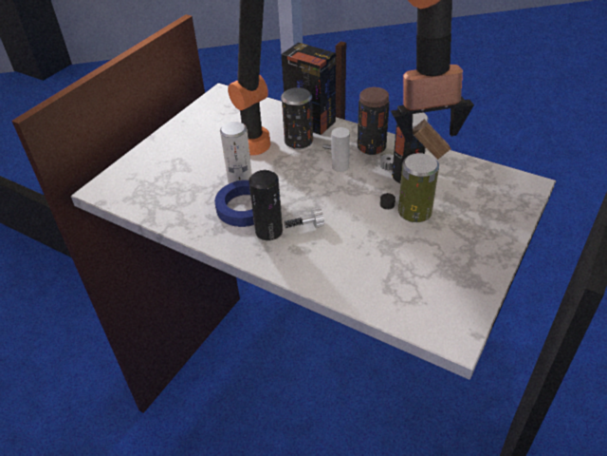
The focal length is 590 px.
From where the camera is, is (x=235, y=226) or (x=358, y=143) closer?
(x=235, y=226)

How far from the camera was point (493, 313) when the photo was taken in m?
0.97

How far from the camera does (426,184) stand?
1069mm

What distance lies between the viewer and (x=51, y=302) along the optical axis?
2.24 meters

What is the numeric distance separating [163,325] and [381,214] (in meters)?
0.94

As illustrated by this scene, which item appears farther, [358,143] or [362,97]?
[358,143]

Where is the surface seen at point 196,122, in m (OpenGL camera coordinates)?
(-0.256, 0.254, -1.421)

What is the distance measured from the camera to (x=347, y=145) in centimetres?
122.0

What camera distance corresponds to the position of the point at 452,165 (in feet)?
4.14

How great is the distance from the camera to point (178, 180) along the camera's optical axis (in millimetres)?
1260

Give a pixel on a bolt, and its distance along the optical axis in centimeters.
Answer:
(307, 219), 111.9 centimeters

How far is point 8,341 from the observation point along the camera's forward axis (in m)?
2.11

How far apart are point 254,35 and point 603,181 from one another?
209.7cm

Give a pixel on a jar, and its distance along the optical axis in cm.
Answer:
[373,121], 123.4 cm

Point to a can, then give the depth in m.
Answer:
(266, 204), 1.049 m

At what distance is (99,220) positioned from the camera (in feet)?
4.66

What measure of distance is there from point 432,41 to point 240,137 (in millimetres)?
477

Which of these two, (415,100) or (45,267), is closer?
(415,100)

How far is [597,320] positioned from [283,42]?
1768 mm

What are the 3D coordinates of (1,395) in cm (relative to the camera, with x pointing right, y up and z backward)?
(-99.9, -55.3, -195.4)
